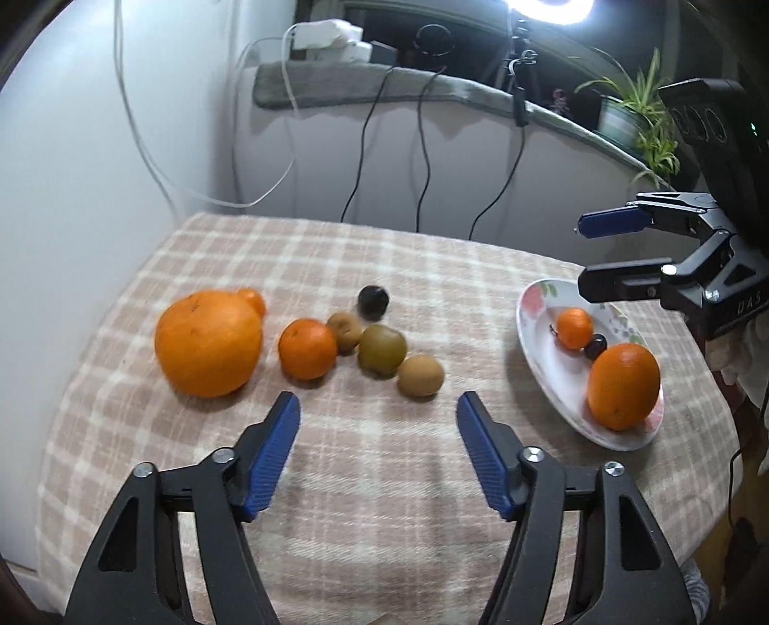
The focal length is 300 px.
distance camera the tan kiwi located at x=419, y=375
18.1 cm
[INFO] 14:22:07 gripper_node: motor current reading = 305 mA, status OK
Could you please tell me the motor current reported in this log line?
It is 305 mA.
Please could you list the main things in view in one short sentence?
There are orange, brown, green and dark round fruits, a floral plate, a checked tablecloth, a potted plant, a bright lamp, cables and black grippers with blue pads.
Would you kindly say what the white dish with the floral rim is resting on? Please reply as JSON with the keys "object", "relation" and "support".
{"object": "white dish with floral rim", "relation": "on", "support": "table with checked cloth"}
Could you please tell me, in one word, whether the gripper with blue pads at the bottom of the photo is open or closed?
Open
